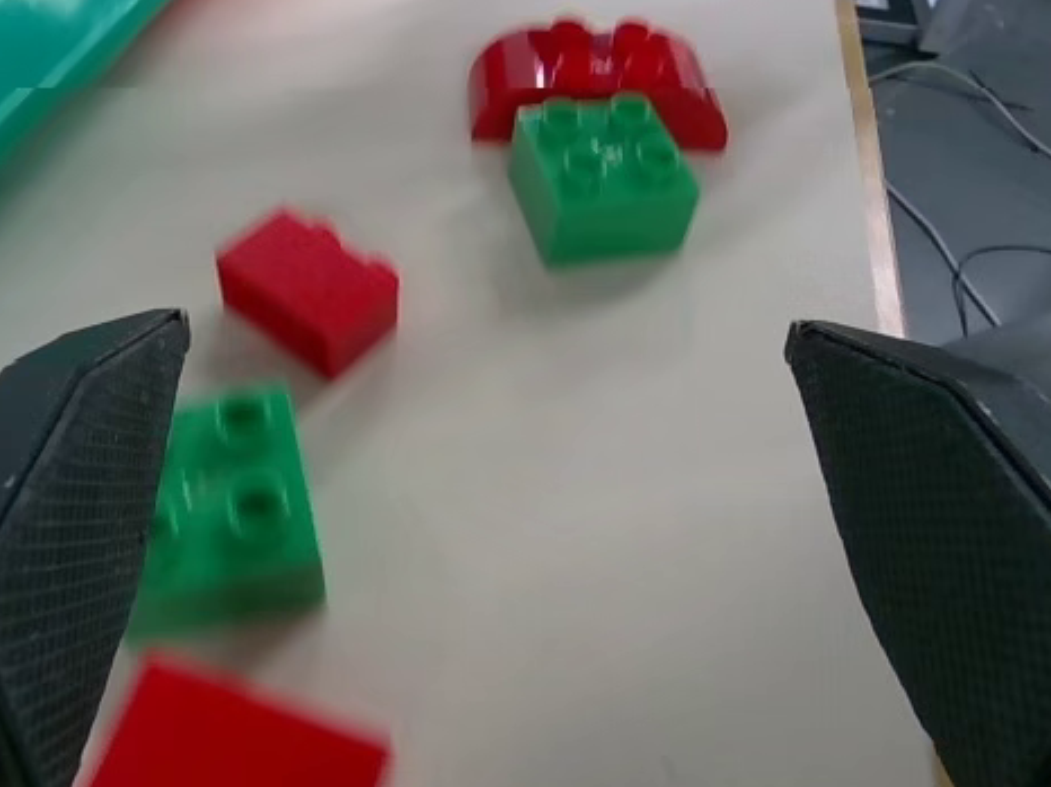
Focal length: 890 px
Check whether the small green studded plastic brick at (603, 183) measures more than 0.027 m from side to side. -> Yes
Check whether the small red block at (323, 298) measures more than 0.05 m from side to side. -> No
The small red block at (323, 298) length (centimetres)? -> 3.6
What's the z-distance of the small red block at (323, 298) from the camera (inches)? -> 7.0
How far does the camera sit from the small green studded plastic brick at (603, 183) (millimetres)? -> 192
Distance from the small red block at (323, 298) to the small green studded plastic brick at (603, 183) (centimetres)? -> 6.5
